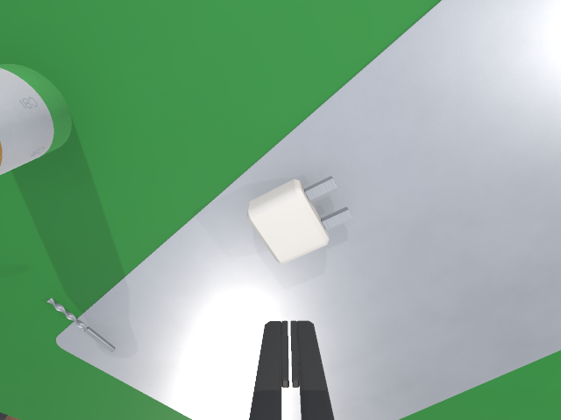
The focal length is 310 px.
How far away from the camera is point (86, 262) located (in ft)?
0.685

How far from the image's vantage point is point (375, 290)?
22.0 centimetres

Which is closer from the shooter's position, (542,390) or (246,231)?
(246,231)

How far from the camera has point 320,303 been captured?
8.91 inches

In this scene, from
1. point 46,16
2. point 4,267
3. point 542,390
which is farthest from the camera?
point 542,390

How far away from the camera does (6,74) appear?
0.446ft

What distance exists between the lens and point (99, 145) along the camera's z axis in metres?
0.171

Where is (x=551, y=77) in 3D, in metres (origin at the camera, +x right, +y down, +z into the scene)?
(0.137, -0.067, 0.154)

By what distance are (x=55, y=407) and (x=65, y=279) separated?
16.7 cm

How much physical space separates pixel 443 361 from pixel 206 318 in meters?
0.201

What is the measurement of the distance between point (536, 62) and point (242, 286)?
210 mm

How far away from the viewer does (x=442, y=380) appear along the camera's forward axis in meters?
0.270

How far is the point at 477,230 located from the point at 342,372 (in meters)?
0.161

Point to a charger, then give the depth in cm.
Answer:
(294, 219), 16.8 cm

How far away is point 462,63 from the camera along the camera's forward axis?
0.496 ft

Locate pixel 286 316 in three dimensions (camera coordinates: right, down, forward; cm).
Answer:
(0.4, 8.1, 23.2)

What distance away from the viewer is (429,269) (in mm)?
212
